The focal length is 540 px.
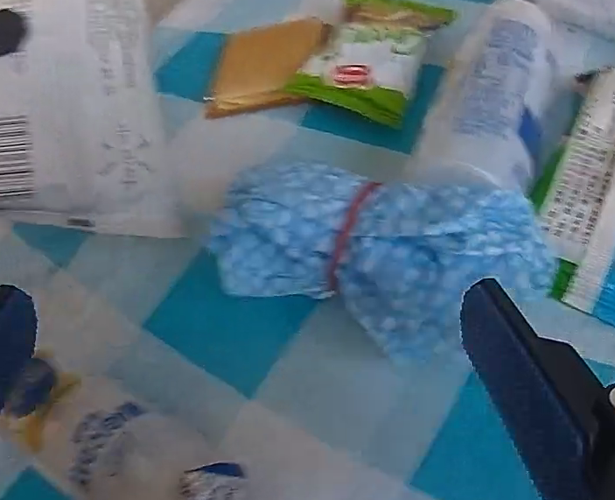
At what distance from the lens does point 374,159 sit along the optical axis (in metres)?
0.21

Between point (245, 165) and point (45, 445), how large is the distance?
144mm

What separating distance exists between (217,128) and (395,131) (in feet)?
0.29

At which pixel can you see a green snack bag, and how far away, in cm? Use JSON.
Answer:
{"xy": [375, 64], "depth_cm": 21.5}

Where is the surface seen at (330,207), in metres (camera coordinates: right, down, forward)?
(0.007, -0.012, 0.160)

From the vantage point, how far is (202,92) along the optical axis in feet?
0.89

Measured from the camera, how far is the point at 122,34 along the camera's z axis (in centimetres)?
19.3

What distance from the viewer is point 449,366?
161 millimetres

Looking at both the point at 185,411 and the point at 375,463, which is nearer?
the point at 375,463

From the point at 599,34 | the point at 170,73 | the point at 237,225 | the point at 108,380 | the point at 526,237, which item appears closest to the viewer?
the point at 526,237

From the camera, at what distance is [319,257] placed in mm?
153

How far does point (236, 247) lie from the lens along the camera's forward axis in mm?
161

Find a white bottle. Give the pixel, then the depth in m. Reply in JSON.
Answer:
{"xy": [493, 95], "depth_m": 0.160}

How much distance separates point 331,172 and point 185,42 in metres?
0.18

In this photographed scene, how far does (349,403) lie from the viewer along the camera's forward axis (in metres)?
0.16

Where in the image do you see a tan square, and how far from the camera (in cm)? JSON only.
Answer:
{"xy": [257, 68], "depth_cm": 25.6}

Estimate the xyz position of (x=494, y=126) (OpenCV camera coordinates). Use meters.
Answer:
(0.058, -0.036, 0.156)

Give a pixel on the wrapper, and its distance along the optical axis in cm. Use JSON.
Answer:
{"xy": [53, 77], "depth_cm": 17.8}

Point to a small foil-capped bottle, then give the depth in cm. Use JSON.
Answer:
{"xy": [154, 471], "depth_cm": 16.5}

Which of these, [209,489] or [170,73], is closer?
[209,489]

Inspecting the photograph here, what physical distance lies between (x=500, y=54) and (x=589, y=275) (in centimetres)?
8.0

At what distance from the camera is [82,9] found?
18.5 cm
